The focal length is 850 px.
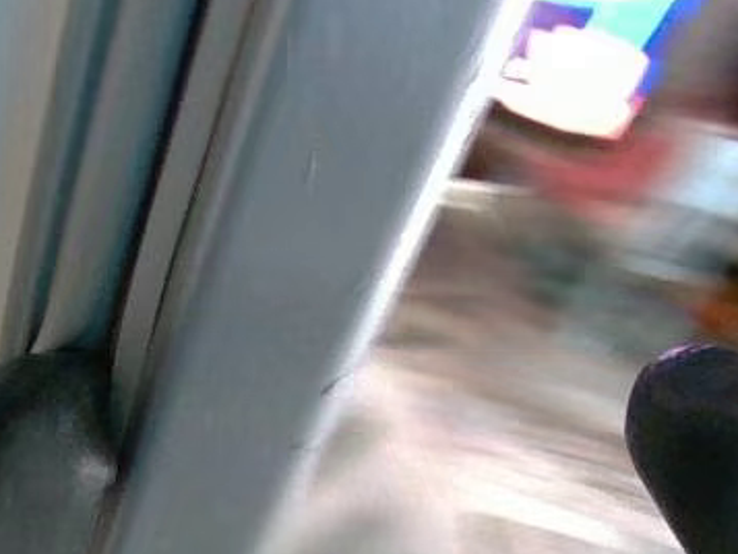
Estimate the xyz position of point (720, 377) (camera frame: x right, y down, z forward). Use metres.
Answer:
(0.037, 0.011, 0.089)

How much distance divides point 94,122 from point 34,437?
31 millimetres

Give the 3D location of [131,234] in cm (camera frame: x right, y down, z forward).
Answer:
(-2.5, -0.4, 8.6)

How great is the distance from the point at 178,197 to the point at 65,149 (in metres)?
0.013

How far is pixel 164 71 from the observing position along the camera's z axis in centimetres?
7.9

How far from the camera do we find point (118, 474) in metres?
0.097

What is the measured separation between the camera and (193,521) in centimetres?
10.0

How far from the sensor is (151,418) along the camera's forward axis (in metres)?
0.092

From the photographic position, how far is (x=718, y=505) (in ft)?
0.276

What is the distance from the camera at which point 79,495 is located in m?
0.085

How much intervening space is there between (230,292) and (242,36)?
25 mm

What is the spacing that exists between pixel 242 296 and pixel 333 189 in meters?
0.015

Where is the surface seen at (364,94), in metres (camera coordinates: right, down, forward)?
(0.000, -0.017, 0.079)

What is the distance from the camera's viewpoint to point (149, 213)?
8.5cm

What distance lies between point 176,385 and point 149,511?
19mm

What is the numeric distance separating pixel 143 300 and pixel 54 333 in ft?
0.042

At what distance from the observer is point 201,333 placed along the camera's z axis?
0.287ft

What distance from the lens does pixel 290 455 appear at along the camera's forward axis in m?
0.098
